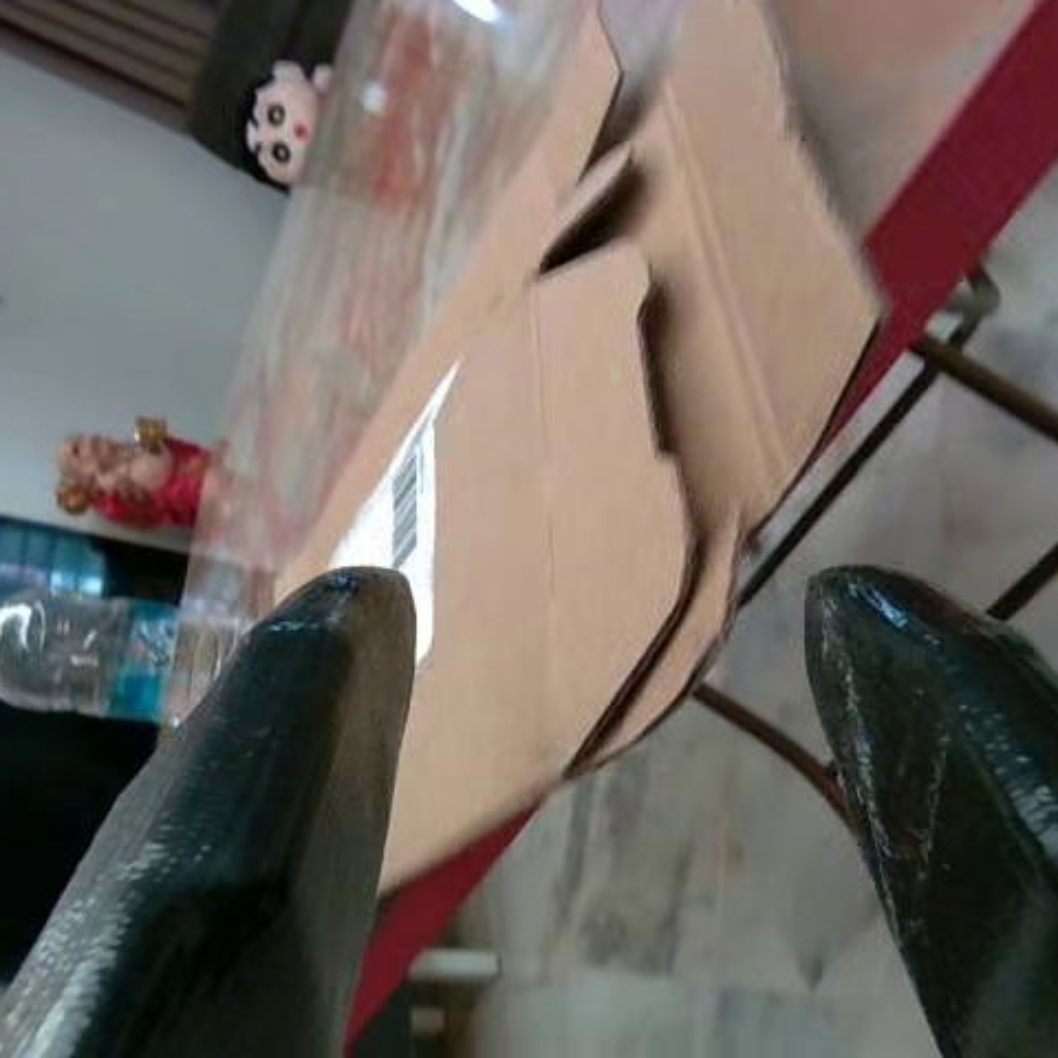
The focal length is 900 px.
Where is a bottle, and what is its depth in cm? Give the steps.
Pixel: (58, 651)
Edges: (40, 708), (53, 591)
Size in pixels = √((53 − 40)² + (708 − 591)²) = 118 px
Actual size ≈ 4.9 cm
Depth = focal length × actual size / size in pixels = 900 × 4.9 / 118 = 37.4 cm
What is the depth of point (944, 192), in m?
0.113
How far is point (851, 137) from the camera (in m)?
0.121
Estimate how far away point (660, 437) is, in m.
0.129
